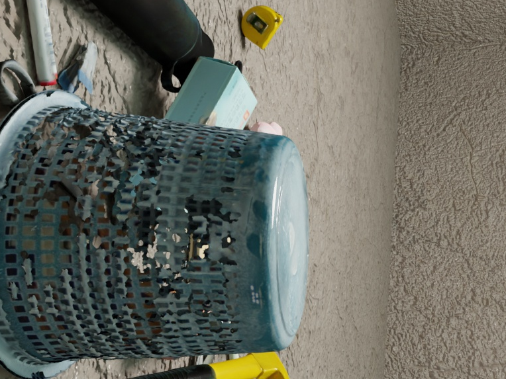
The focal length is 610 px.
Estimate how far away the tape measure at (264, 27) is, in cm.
92.5
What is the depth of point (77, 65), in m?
0.519
